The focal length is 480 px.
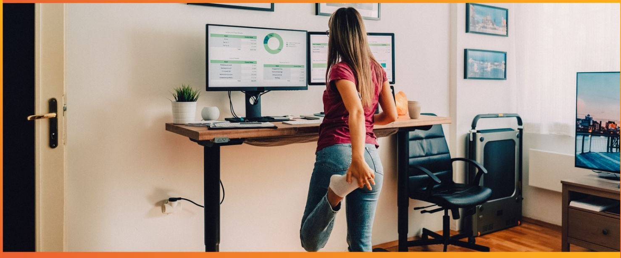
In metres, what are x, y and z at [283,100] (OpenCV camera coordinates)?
(-0.16, -0.17, 2.78)

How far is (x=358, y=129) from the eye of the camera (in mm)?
1749

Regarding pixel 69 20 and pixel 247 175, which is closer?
pixel 69 20

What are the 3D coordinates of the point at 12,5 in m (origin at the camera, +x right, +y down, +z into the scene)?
(-1.22, -0.51, 1.97)

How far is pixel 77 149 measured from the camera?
2320 mm

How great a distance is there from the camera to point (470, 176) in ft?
11.3

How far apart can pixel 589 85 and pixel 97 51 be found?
2.86 metres

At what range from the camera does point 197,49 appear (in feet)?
8.31

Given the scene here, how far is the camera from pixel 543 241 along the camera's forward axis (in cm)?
329

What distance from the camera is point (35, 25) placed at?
5.93 ft

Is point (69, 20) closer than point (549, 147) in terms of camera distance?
Yes

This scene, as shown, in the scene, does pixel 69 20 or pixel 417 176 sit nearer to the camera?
pixel 69 20

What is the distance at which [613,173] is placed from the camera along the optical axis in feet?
9.85

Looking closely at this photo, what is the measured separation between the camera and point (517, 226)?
3.63 metres

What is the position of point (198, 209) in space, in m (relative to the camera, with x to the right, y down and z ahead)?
(-0.61, 0.44, 2.62)

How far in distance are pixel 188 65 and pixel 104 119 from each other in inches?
19.5

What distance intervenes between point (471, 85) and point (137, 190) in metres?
2.39

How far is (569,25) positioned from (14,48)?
3355mm

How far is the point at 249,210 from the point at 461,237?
1.44 m

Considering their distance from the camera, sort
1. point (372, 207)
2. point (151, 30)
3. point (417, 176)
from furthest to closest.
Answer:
point (417, 176)
point (151, 30)
point (372, 207)

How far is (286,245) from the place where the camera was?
9.42 feet

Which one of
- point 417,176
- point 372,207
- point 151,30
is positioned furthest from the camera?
point 417,176

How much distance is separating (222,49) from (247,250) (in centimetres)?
115
